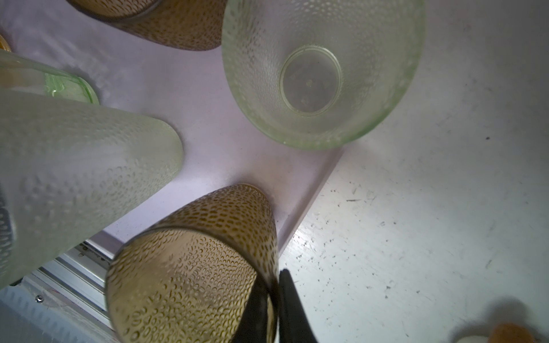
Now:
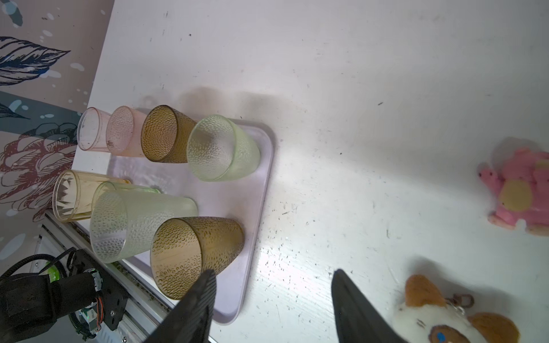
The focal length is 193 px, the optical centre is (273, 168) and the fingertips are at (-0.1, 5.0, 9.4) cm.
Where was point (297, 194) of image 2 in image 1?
[383, 179]
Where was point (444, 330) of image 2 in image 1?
out of view
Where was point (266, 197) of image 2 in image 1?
[329, 169]
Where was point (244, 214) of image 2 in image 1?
[278, 184]
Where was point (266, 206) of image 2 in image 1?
[324, 183]
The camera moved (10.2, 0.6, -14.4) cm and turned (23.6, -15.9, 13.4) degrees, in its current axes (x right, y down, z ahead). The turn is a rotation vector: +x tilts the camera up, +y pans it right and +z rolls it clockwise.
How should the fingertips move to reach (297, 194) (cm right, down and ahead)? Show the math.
Match in image 1: (383, 179)
Lens distortion: small
Corrected for the turn = (383, 179) rotated by (-23.6, 15.9, -13.4) degrees = (498, 234)
Parallax in x = 498 - 297 = 201 px
Pixels from centre = 498 - 273 = 225 px
Depth = (focal length × move right - pixels from centre × move ahead) / parallax = (193 × 10.2 - 225 × (-14.4)) / 201 = (1968.6 - (-3240)) / 201 = 5208.6 / 201 = 25.9 cm
Right of the camera ≈ 3.2 cm
Down from the camera ≈ 3.3 cm
Offset = (right, down, depth) - fingertips = (3.2, 3.3, 25.9) - (-0.1, 5.0, 9.4) = (3.3, -1.7, 16.5) cm
Is that point where the fingertips would close? no
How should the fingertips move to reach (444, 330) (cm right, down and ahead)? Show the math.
Match in image 1: out of view, so can't triangulate
Estimated depth ≈ 16.1 cm
Right of the camera ≈ 14.3 cm
Down from the camera ≈ 12.7 cm
Offset = (right, down, depth) - fingertips = (14.3, 12.7, 16.1) - (-0.1, 5.0, 9.4) = (14.4, 7.7, 6.7) cm
Is that point where the fingertips would close? no
